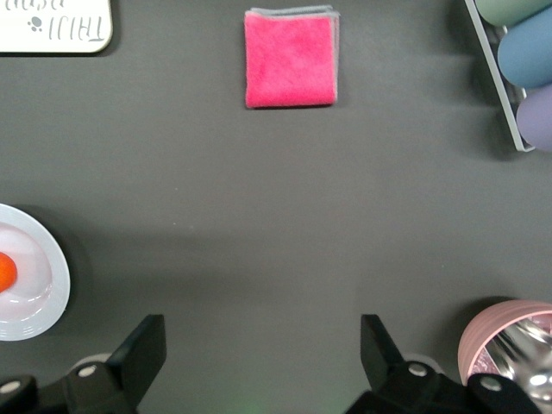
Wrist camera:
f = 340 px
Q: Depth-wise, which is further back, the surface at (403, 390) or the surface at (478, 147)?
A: surface at (478, 147)
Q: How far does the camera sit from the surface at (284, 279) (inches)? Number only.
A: 20.2
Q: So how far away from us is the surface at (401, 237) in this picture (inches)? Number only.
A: 19.4
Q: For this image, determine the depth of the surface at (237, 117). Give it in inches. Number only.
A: 18.4
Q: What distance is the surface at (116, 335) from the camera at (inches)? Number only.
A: 21.4
